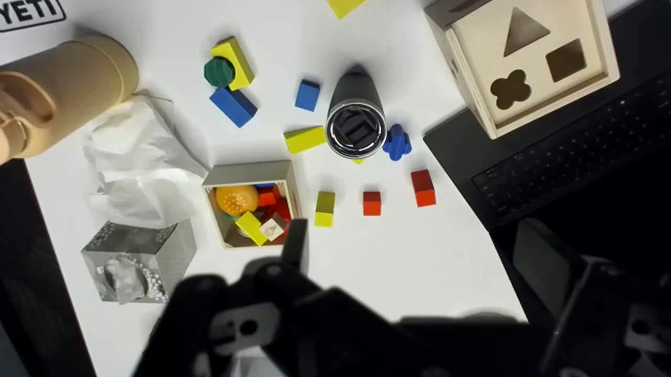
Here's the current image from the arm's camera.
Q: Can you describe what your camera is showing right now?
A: I'm looking down at a white table with scattered red, yellow, blue and green blocks, a small open box of colourful pieces, a wooden box with shaped holes, a shiny dark cup, a tan bottle, a crumpled white bag and part of a black laptop, with dark gripper parts at the bottom.
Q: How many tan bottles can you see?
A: There is one tan bottle.
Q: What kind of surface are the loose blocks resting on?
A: They are resting on a smooth white tabletop.
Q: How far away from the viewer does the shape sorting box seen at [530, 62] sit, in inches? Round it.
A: About 16 inches
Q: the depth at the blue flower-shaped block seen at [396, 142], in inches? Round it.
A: About 22 inches
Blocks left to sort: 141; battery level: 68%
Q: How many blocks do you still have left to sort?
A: 141 blocks
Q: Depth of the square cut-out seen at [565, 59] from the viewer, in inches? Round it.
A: About 16 inches
